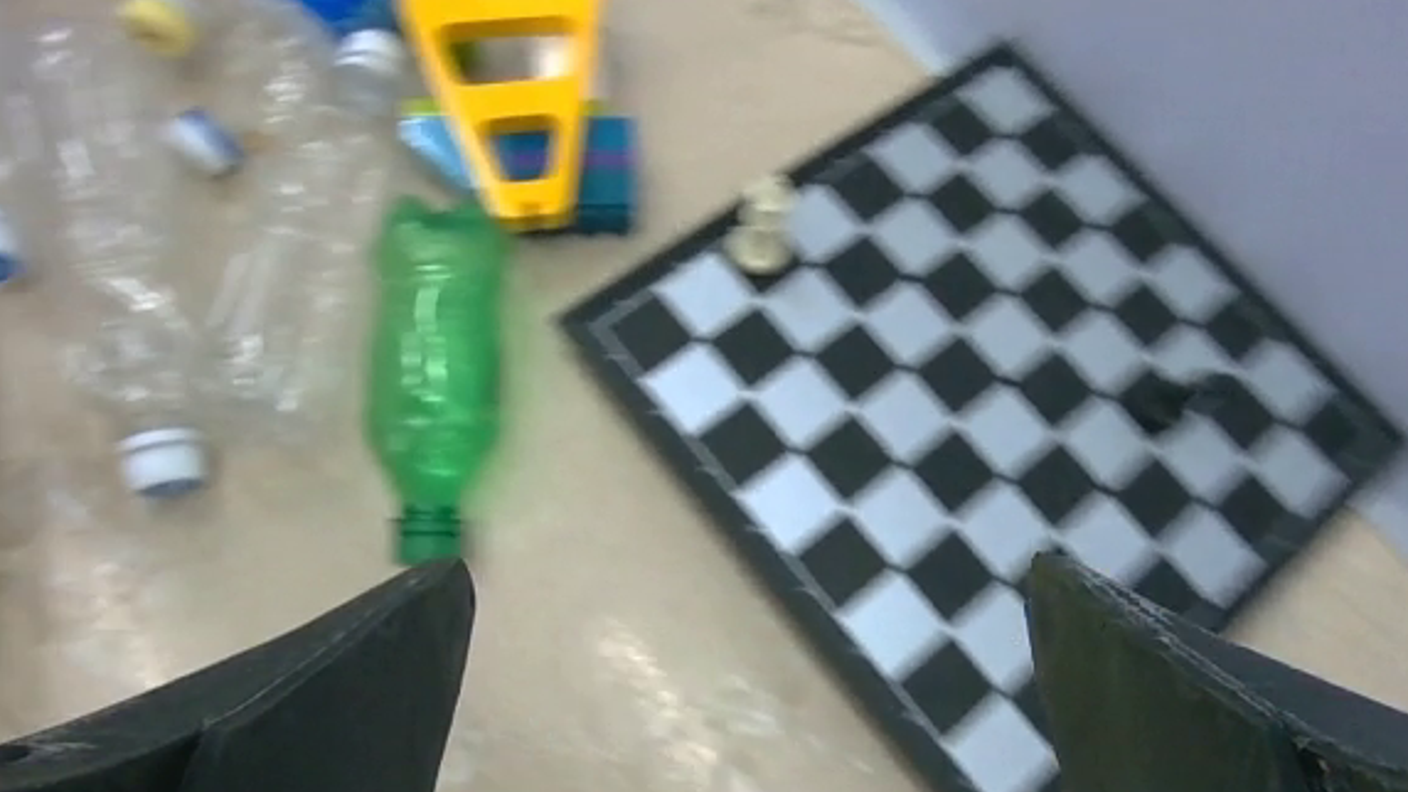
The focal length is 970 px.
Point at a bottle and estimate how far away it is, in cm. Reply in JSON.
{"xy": [432, 407], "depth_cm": 40.5}
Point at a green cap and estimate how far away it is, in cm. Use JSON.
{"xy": [427, 530], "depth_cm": 41.1}
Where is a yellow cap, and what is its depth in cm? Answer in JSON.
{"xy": [158, 18], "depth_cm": 46.4}
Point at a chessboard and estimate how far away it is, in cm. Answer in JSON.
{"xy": [1000, 362], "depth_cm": 47.9}
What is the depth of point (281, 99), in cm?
48.6
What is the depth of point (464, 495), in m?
0.425
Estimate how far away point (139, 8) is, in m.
0.462
